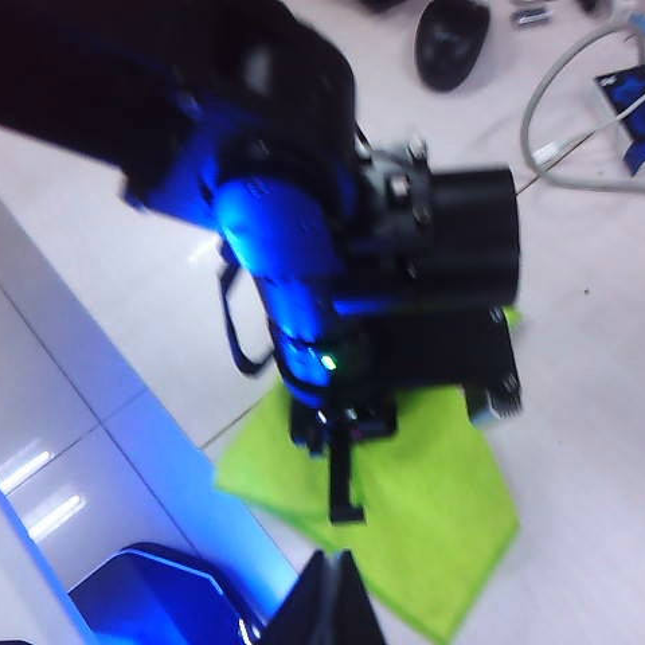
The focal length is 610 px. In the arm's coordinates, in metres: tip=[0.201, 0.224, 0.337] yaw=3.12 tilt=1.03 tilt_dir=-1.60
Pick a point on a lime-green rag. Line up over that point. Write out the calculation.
Lime-green rag: at (438, 530)
Where the gripper would land: (367, 619)
Gap right in the image ≈ 0.043 m
Gap up in the image ≈ 0.050 m
Image right, in the arm's axes = (cos(yaw), sin(yaw)) = (cos(3.12), sin(3.12)) = (-1.000, 0.022)
Image up, in the arm's axes = (-sin(yaw), cos(yaw)) = (-0.022, -1.000)
Move = gap right * image right + gap up * image up = 0.043 * (-1.000, 0.022) + 0.050 * (-0.022, -1.000) = (-0.044, -0.049) m
Target = tip + move = (0.201, 0.224) + (-0.044, -0.049) = (0.157, 0.175) m
Length of the move = sqrt((-0.044)^2 + (-0.049)^2) = 0.066 m
Lined up before moving (within 0.02 m)? 0.066 >= 0.02, so no
